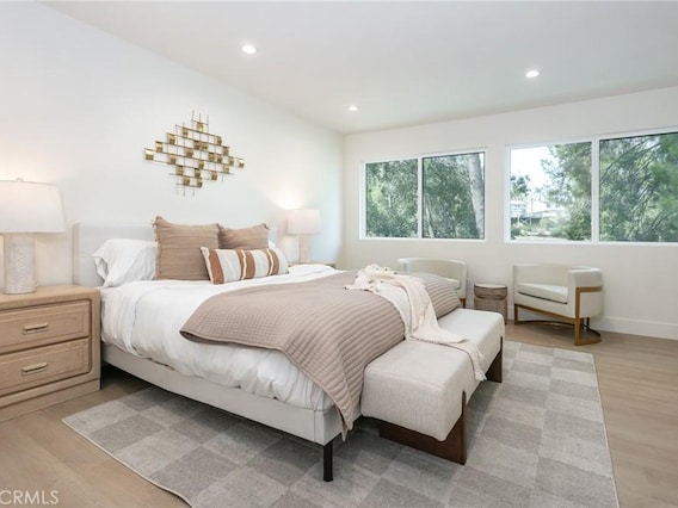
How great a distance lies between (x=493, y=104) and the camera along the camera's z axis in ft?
13.8

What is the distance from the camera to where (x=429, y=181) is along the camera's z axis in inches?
206

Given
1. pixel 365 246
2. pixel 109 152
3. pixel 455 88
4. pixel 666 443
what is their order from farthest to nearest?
pixel 365 246
pixel 455 88
pixel 109 152
pixel 666 443

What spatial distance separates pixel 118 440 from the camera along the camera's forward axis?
186 cm

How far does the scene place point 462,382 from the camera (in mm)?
1712

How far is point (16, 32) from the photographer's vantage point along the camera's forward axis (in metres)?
2.40

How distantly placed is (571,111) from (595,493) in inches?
159

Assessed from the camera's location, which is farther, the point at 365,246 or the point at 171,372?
the point at 365,246

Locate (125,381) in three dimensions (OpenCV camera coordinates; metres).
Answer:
(-1.53, 0.91, 2.62)

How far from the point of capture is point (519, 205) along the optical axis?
4.59 m

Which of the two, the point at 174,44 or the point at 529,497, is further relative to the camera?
the point at 174,44

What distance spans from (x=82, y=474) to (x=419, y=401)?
151 cm

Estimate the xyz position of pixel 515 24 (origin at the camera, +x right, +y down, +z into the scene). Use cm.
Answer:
(126, -165, 260)

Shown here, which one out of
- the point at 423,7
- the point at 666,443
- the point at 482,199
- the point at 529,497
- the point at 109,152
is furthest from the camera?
the point at 482,199

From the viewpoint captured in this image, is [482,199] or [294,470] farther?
[482,199]

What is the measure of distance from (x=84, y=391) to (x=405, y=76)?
364 centimetres

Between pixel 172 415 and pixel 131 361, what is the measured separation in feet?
1.69

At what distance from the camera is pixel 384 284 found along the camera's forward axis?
7.83 ft

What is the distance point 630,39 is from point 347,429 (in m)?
3.48

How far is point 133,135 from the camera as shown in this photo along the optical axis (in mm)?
3037

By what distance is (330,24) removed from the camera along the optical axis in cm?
263

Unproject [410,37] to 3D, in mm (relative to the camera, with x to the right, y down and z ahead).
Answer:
(546, -1662, 2786)

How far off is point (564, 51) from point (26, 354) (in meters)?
4.35
